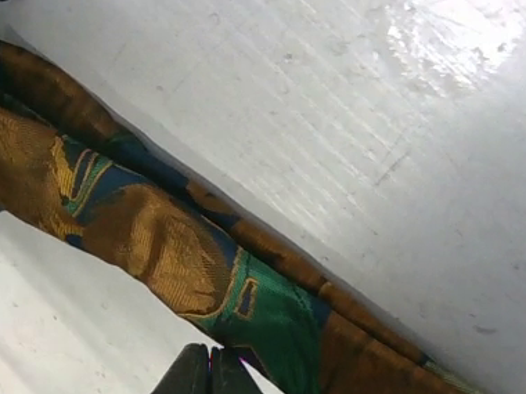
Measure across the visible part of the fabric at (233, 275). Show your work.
Actual size ≈ 2.8 cm
Endpoints: (196, 325), (268, 230)
Apparent size = sqrt((268 - 196)^2 + (325 - 230)^2) = 119 px
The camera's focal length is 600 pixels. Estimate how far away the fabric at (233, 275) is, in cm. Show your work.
Depth = focal length * actual size / apparent size = 600 * 2.8 / 119 = 14.1 cm
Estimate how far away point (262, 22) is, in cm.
11.1
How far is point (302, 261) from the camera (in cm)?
13.5
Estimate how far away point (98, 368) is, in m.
0.234
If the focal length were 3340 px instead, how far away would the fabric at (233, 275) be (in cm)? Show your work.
Depth = focal length * actual size / apparent size = 3340 * 2.8 / 119 = 78.6 cm
